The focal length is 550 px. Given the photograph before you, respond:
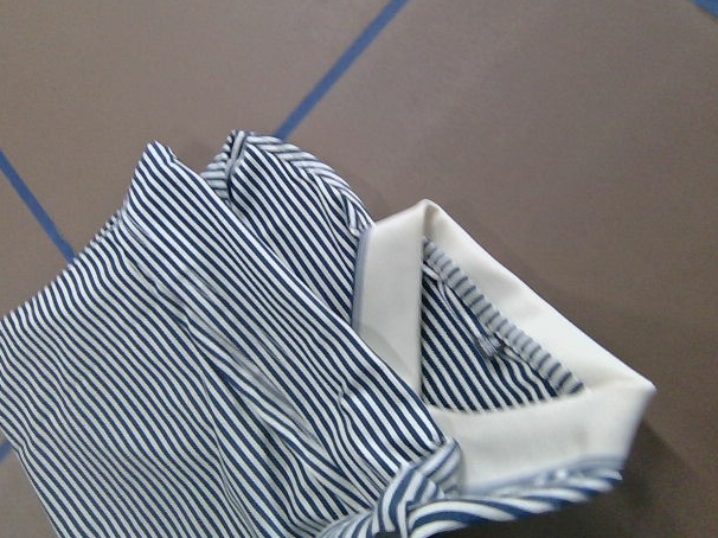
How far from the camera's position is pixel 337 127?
0.36 meters

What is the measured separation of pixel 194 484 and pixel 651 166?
1.071 feet

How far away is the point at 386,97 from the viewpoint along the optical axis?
1.148 ft

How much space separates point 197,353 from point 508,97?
249 mm

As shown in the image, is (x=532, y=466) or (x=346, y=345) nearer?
(x=532, y=466)

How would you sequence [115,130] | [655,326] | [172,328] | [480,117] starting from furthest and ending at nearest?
[115,130] → [172,328] → [480,117] → [655,326]

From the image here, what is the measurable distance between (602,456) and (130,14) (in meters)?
0.44

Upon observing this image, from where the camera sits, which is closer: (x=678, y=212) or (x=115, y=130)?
(x=678, y=212)

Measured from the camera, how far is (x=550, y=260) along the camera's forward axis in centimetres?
30.6

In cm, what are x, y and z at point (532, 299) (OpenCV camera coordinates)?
(9.2, 1.6, 29.1)

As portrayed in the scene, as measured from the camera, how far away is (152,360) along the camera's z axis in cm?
36.0

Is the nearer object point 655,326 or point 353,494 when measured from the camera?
point 655,326

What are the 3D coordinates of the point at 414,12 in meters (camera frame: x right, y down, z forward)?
(0.035, -0.165, 0.352)

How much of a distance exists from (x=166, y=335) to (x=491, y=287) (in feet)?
0.69

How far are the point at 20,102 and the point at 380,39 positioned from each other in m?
0.31

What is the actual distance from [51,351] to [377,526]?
262 millimetres

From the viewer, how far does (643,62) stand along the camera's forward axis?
0.30m

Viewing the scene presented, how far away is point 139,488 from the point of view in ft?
1.16

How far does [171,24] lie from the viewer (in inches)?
16.28

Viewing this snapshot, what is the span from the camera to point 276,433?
0.33 metres

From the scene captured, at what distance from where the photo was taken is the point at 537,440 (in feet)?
0.86

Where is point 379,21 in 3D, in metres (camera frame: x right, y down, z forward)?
(0.014, -0.162, 0.358)

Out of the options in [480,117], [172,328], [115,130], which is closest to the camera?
[480,117]
